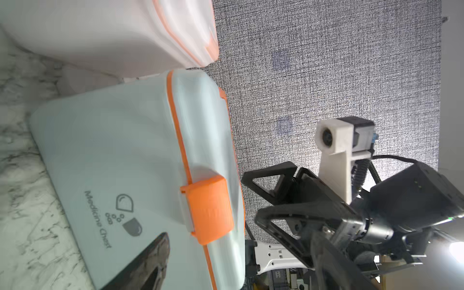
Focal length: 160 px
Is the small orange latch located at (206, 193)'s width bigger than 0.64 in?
Yes.
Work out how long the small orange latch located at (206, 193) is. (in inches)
About 1.8 in.
